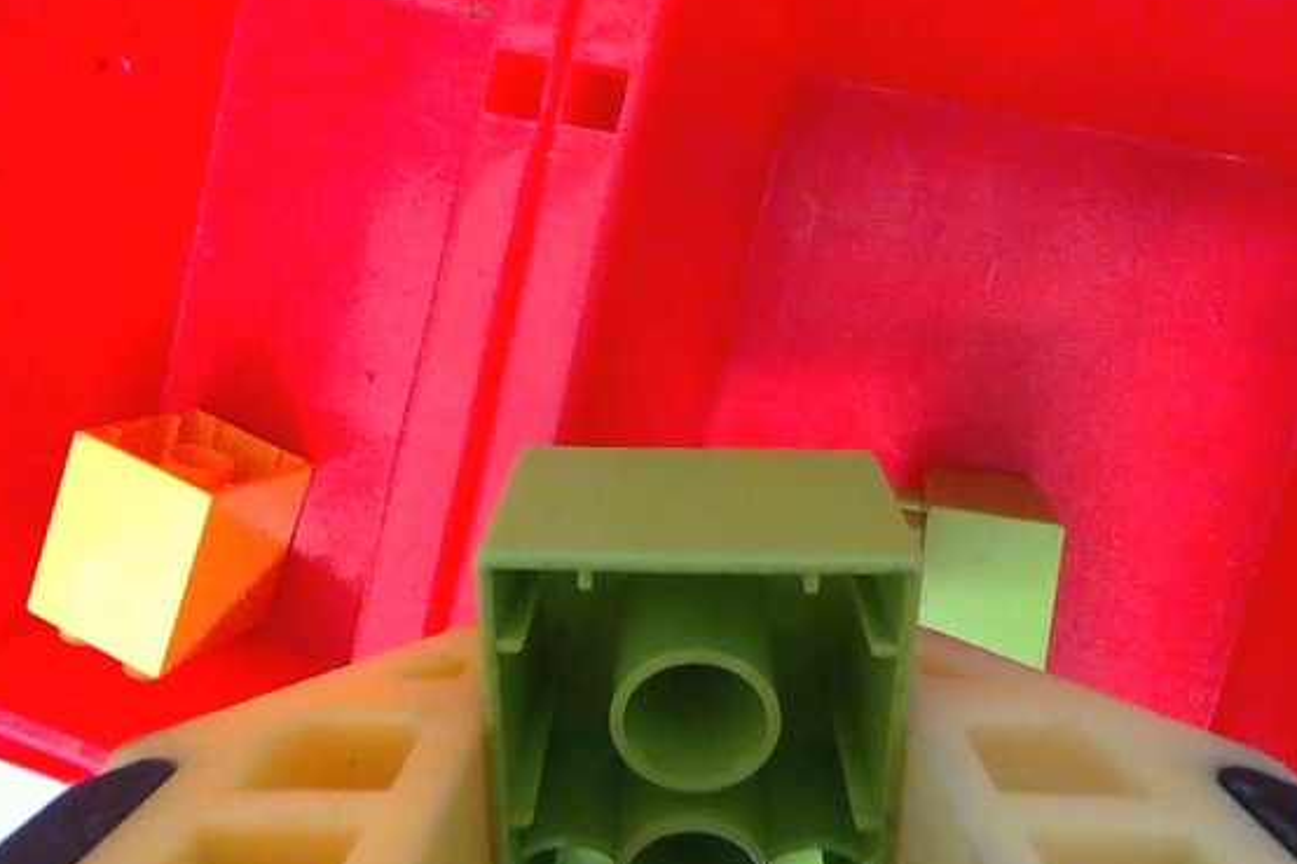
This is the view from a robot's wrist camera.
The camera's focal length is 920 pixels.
Which horizontal direction does the orange-yellow brick seen at (176,511) take toward the green lego seen at (701,612) in this image, right or left? Answer: Right.
To reach where the orange-yellow brick seen at (176,511) sits, must the green lego seen at (701,612) move closer to the camera or farther from the camera? Answer: Farther.
Is the orange-yellow brick seen at (176,511) too wide relative to a 3.1 in gripper opening? Answer: No.
